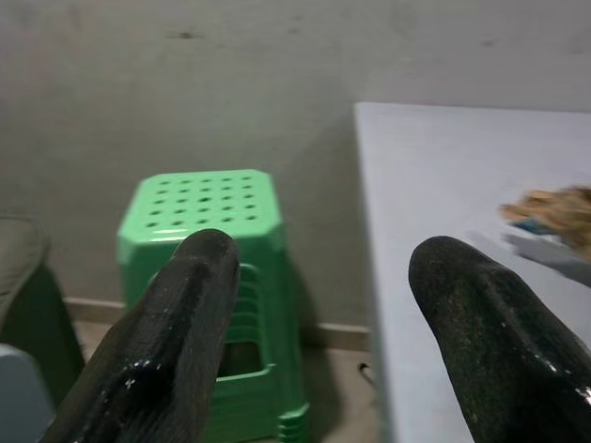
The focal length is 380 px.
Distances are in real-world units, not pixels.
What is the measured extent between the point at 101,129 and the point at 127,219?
37.0 cm

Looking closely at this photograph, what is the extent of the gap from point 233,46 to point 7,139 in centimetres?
58.4

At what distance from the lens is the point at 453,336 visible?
8.1 cm

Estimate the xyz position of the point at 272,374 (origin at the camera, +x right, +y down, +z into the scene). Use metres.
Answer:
(-0.044, 0.290, 0.717)

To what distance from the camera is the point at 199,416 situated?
7.1 cm

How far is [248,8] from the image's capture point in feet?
2.540

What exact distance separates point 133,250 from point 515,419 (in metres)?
0.578

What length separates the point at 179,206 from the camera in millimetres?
652

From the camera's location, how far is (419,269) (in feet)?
0.327

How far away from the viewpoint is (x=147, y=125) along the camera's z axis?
0.857 m

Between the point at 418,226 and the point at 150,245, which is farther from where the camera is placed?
the point at 150,245

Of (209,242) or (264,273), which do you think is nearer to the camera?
(209,242)

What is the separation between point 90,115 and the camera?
0.856 meters

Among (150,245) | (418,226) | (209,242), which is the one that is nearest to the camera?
(209,242)

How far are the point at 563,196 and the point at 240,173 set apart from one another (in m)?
0.613

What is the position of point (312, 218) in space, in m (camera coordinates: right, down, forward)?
(0.041, -0.007, 0.922)

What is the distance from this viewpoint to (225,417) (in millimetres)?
773

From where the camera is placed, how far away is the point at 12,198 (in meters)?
0.983

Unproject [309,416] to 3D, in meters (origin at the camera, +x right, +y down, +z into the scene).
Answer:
(0.035, 0.476, 0.927)

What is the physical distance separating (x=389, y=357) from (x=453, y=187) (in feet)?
0.853

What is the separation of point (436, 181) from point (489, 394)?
376 mm

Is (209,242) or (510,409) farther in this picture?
(209,242)

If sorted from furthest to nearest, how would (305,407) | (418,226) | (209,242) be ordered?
1. (305,407)
2. (418,226)
3. (209,242)
